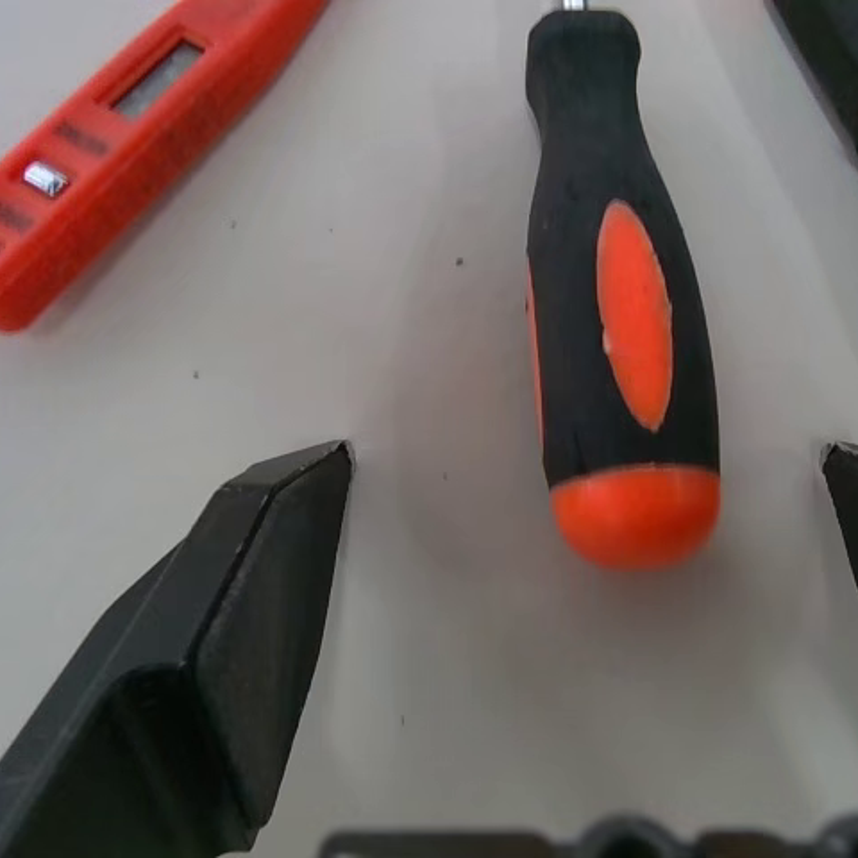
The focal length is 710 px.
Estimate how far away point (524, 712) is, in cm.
9.2
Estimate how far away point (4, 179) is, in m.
0.103
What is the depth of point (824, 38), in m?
0.127
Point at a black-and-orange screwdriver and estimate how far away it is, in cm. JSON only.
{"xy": [624, 361], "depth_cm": 8.9}
